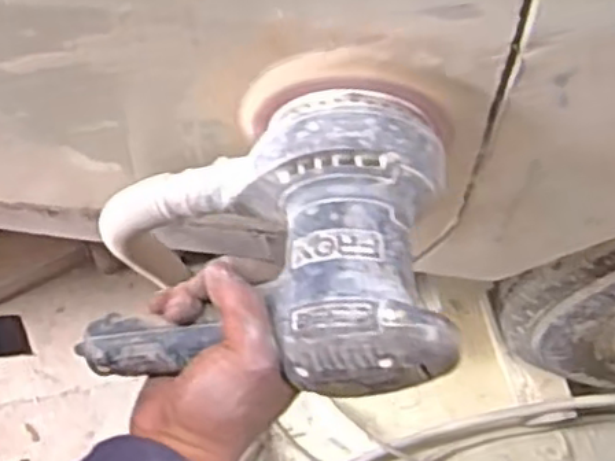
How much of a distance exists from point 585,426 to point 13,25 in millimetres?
1115

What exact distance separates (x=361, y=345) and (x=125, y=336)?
15.5 centimetres

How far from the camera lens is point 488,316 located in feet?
4.37

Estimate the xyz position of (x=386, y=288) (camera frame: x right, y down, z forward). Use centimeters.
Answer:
(4.3, 3.2, 47.1)

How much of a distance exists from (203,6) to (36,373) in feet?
3.50

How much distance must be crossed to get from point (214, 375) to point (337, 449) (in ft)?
2.96

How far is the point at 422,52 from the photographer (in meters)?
0.49

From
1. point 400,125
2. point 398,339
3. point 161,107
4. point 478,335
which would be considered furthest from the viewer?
point 478,335

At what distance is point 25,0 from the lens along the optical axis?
1.582 feet

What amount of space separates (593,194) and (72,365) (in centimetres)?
101.8

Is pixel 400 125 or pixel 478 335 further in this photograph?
pixel 478 335

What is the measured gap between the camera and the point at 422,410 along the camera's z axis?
4.357 feet

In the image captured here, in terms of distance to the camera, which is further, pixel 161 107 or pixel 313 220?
pixel 161 107

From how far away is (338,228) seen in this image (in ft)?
1.59

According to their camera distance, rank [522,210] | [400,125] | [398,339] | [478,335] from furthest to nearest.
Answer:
[478,335] → [522,210] → [400,125] → [398,339]

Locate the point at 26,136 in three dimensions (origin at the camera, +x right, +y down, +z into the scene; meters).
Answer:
(-0.203, -0.068, 0.627)

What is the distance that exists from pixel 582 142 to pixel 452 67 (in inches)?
4.55

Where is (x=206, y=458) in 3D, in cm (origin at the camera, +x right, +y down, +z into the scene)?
(-5.5, 12.5, 47.1)

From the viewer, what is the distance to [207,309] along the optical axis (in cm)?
50.9

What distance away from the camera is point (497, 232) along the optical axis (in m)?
0.72

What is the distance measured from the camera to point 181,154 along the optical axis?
0.62 m

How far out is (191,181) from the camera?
56.3cm

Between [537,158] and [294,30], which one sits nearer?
[294,30]
